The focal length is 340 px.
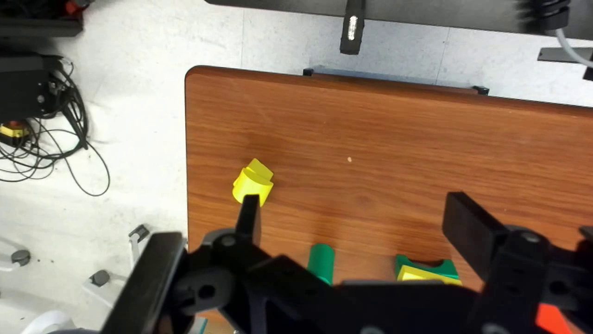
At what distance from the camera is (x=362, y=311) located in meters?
0.074

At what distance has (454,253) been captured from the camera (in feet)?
1.229

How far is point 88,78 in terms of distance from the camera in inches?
47.53

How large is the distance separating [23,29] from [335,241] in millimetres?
1089

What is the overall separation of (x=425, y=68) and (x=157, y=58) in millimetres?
850

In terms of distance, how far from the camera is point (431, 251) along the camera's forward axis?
380 millimetres

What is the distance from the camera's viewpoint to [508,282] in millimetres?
87

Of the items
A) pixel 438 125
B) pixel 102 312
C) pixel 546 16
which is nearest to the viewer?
pixel 546 16

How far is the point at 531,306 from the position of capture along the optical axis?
7.7 cm

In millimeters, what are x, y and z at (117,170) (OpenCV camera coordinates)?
(-692, 10, 1311)

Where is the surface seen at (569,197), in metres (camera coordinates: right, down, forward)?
(0.266, 0.029, 0.332)

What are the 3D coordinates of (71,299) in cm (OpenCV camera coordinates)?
(-106.7, 62.0, 161.0)

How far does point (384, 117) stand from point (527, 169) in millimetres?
147

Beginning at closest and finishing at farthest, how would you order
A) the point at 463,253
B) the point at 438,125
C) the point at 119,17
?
the point at 463,253 < the point at 438,125 < the point at 119,17

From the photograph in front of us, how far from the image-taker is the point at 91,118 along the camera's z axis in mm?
1257

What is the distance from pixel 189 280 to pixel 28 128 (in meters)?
1.574

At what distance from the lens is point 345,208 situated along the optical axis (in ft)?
1.264

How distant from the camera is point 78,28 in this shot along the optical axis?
1.125 m

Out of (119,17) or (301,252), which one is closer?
(301,252)

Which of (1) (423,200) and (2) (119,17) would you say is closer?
(1) (423,200)

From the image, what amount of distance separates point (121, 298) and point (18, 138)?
1.619 meters

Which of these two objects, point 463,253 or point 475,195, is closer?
point 463,253

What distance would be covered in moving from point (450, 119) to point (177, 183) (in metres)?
1.126
